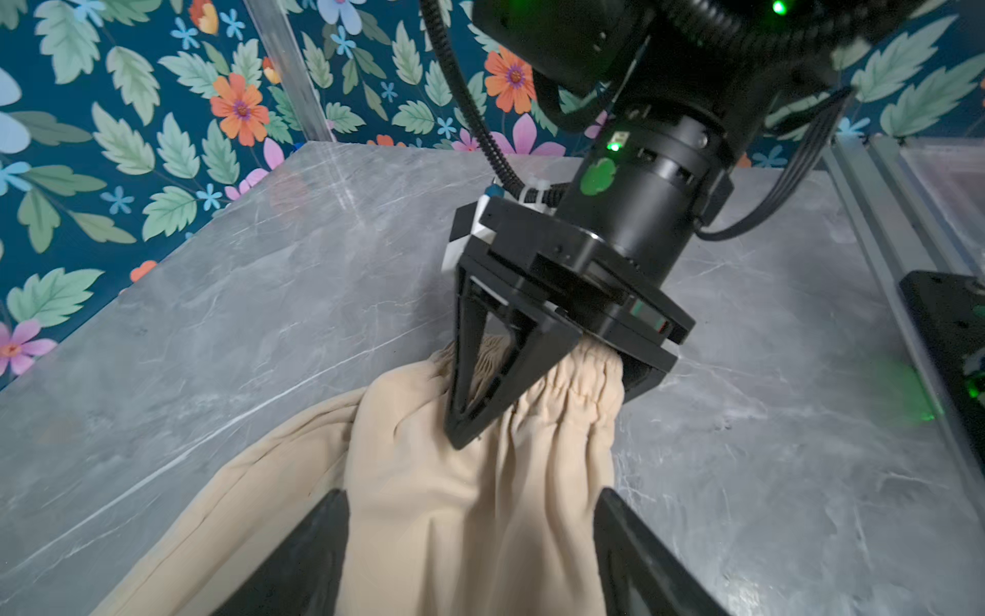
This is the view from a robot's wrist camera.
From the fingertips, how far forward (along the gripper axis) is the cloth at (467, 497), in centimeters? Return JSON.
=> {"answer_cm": 5.9}
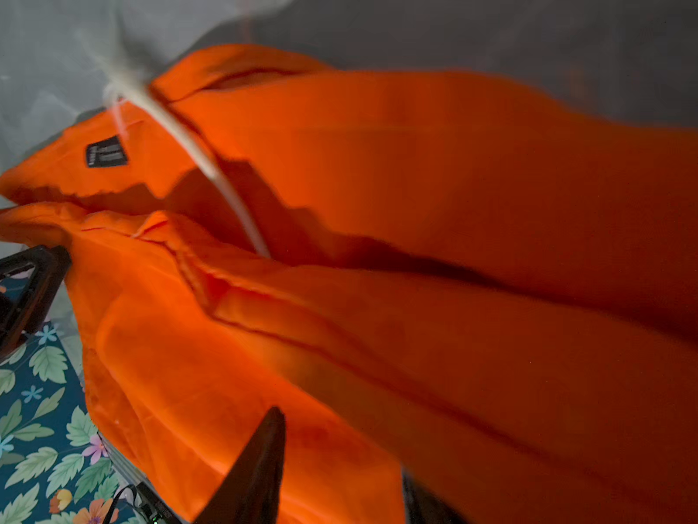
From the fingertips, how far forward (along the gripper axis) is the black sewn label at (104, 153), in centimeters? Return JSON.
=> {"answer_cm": 10.2}
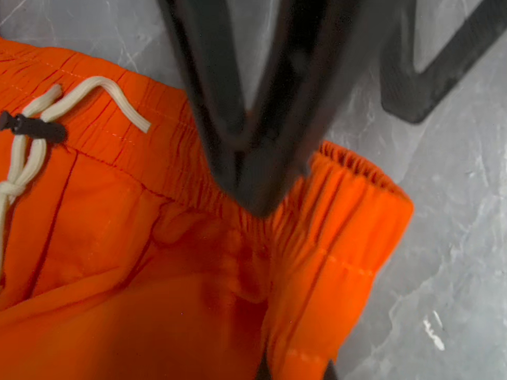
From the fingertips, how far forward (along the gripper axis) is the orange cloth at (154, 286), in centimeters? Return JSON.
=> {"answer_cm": 5.0}
